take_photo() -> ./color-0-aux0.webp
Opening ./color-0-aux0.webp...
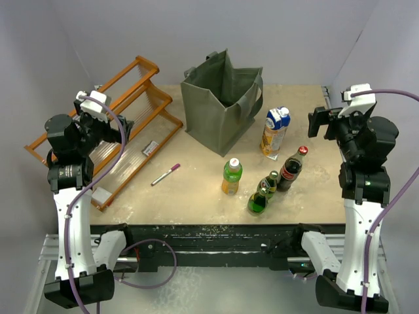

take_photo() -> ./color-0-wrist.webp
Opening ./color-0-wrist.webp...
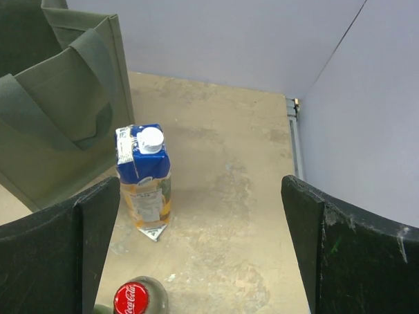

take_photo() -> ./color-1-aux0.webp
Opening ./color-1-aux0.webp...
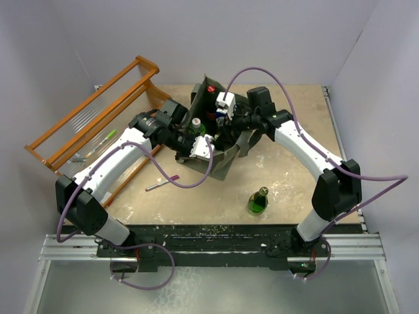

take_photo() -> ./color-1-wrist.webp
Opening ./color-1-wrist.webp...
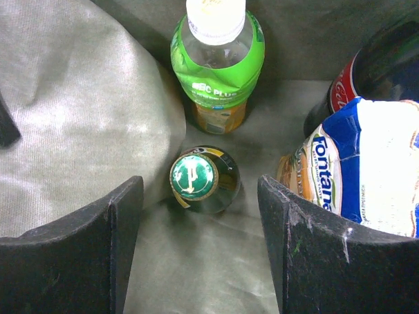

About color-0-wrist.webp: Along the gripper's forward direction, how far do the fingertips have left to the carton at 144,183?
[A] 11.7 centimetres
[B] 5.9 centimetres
[A] 11.7 centimetres
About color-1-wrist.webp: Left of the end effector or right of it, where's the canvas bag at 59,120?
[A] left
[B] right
[A] left
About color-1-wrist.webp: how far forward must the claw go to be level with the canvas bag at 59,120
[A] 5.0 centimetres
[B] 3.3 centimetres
[B] 3.3 centimetres
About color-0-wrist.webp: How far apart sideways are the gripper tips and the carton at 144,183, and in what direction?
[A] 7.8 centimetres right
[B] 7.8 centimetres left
[B] 7.8 centimetres left
